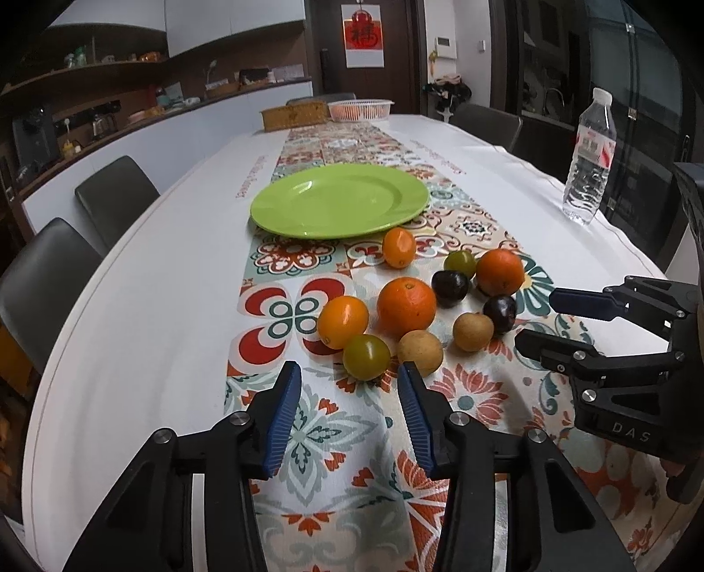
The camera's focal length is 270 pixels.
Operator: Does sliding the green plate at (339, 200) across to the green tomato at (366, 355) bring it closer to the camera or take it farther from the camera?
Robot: Closer.
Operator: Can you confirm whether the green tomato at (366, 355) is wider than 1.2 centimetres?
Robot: Yes.
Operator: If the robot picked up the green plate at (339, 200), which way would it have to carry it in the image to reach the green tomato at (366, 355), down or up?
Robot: Down.
